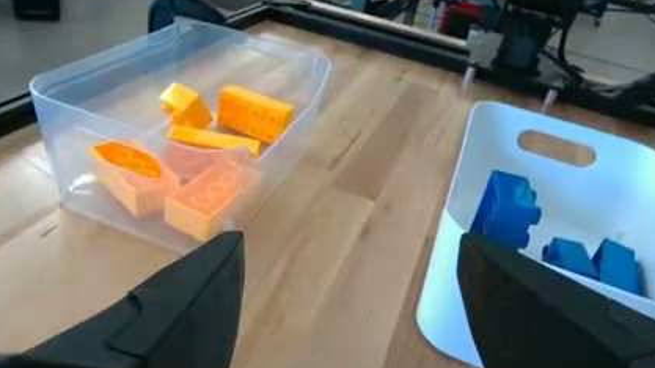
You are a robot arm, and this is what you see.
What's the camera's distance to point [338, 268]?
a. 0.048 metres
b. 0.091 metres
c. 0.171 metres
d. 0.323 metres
d

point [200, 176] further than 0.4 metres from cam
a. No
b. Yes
a

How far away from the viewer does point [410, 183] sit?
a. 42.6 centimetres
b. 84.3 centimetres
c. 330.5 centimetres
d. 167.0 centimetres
a

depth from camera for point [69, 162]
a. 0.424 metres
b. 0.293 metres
b

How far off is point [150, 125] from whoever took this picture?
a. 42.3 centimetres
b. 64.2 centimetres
a

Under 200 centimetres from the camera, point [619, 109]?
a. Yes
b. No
a

